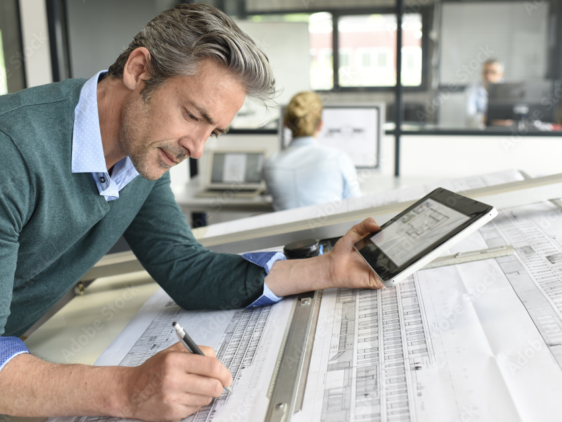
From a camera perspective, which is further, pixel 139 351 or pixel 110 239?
pixel 110 239

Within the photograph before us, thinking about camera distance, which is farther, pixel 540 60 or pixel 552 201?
pixel 540 60

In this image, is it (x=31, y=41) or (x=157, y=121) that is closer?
(x=157, y=121)

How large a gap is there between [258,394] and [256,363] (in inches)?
3.4

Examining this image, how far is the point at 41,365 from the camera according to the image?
0.74m

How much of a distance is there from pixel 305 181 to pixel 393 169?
149 cm

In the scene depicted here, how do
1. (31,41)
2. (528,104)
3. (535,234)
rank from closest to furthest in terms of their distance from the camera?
(535,234), (31,41), (528,104)

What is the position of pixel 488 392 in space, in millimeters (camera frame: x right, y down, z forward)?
(227, 198, 599)

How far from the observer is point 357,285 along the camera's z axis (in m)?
0.99

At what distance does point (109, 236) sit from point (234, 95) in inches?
15.7

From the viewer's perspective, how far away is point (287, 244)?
4.01 ft

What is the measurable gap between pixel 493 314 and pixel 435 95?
17.4 feet

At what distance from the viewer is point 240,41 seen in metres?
0.95

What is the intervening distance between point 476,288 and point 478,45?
541cm

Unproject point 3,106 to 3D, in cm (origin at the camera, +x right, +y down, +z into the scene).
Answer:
(-43, -16, 84)

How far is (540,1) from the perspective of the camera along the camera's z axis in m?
5.53

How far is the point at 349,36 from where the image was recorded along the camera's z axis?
5.45 meters

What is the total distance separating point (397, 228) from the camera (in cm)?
99

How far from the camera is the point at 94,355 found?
92 cm

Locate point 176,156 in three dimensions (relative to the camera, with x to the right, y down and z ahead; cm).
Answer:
(-19, -10, 99)

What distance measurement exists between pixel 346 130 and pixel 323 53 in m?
2.02

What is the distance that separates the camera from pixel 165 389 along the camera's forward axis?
26.3 inches

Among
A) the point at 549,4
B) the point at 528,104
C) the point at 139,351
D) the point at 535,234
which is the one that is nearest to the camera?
the point at 139,351
